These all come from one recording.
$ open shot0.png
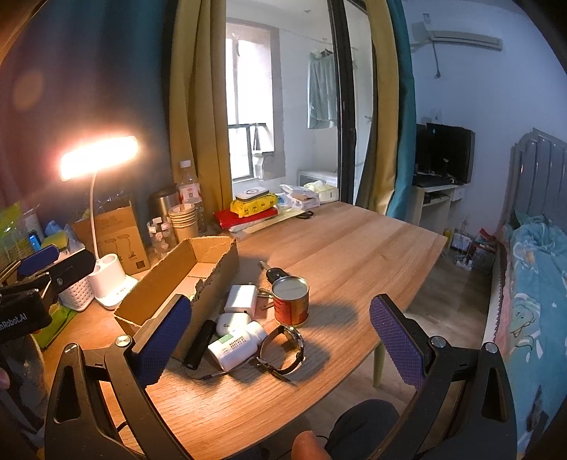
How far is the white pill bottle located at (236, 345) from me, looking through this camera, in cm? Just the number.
24.3
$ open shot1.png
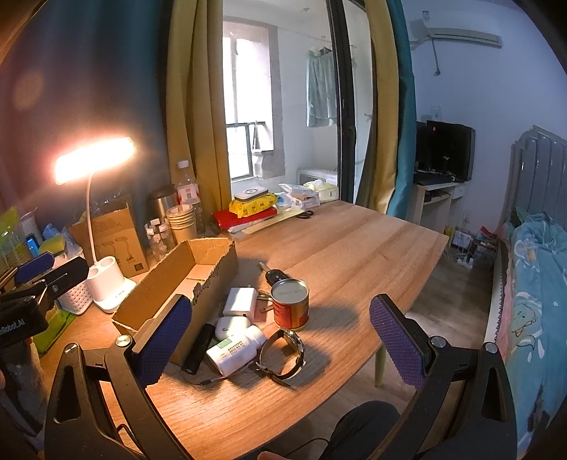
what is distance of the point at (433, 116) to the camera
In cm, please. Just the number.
139.4
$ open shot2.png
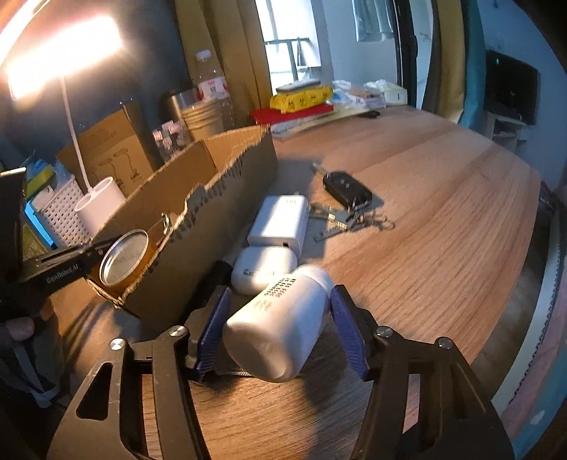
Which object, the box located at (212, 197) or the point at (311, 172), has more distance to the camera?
point at (311, 172)
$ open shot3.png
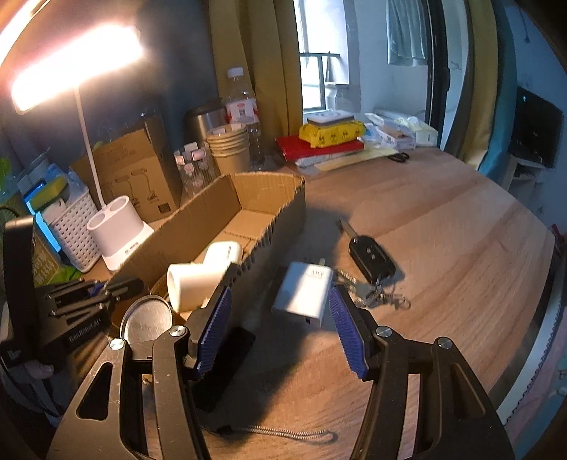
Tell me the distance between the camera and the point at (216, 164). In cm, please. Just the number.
36.1
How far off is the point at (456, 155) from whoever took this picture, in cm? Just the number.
75.9
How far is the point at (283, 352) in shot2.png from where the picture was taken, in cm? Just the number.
8.0
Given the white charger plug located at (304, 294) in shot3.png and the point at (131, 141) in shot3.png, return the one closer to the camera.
white charger plug located at (304, 294) in shot3.png
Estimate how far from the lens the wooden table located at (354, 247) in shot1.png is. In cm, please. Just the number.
50.3
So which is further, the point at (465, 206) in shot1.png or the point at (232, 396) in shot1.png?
point at (465, 206) in shot1.png
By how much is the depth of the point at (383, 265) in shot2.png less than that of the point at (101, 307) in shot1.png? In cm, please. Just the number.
14.6
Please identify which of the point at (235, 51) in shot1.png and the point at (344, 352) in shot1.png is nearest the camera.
point at (344, 352) in shot1.png
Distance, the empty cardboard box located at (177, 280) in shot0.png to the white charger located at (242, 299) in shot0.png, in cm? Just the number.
16.7
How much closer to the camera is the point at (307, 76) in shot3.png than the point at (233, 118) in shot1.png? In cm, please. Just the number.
40.7
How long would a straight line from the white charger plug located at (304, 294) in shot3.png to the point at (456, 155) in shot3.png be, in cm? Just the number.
110.2
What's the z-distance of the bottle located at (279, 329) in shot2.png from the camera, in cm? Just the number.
8.2
